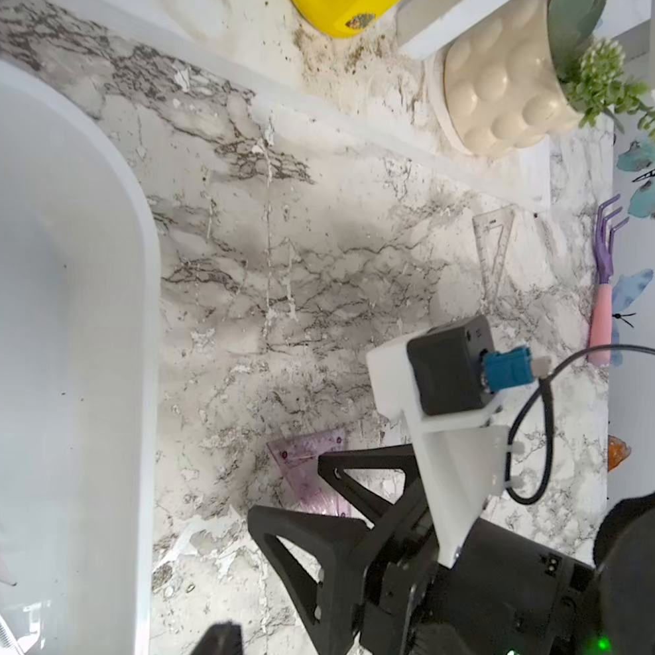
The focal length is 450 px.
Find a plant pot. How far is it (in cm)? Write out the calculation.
Location: (505, 99)
Edges: (444, 90), (551, 62)
Size in pixels = √((551 − 444)² + (90 − 62)²) = 111 px
Physical size ≈ 7.7 cm
Depth = focal length × physical size / size in pixels = 450 × 7.7 / 111 = 31.2 cm
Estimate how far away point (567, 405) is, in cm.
55.0
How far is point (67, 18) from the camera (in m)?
0.202
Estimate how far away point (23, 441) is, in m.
0.192
